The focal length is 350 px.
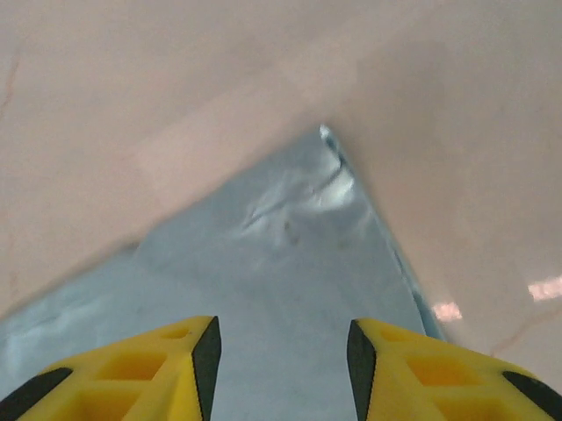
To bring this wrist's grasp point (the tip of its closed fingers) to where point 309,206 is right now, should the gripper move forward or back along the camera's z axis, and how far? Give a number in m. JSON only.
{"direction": "forward", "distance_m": 0.044}

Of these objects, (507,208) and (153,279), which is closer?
(507,208)

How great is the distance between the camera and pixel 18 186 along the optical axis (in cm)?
18.1

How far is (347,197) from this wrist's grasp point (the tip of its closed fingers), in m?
0.06

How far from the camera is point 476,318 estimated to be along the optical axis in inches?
5.24

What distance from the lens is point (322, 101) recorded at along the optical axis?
12.3 cm

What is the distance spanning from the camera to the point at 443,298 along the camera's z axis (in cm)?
13.5

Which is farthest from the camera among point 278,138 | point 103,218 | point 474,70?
point 103,218

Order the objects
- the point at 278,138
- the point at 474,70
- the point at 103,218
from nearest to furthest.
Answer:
the point at 474,70 → the point at 278,138 → the point at 103,218

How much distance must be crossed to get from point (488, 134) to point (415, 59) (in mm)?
34

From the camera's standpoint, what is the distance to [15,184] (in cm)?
18.2

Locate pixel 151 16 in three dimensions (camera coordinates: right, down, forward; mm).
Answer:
(-49, -74, 131)

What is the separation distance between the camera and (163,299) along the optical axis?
178 millimetres

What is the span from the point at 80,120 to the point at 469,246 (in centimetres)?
17.2

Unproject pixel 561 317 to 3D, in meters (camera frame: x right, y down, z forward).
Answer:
(0.102, 0.039, 0.124)

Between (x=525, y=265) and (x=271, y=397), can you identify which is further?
(x=271, y=397)

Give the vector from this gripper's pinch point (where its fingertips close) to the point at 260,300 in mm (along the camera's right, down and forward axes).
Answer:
(-10, 8, 66)

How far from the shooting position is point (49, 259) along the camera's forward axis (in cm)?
19.3

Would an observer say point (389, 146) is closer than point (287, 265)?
Yes

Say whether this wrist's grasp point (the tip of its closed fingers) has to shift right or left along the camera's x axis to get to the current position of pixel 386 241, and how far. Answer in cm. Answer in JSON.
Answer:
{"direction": "right", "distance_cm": 4.0}

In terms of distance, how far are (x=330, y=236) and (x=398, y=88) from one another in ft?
0.20

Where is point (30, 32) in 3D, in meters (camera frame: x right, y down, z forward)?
(-0.108, -0.077, 0.148)

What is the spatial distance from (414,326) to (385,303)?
15 millimetres

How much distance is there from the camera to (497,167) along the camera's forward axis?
0.11 m

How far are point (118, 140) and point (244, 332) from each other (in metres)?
0.11

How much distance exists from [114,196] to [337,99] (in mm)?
114

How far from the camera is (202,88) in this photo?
13.4cm
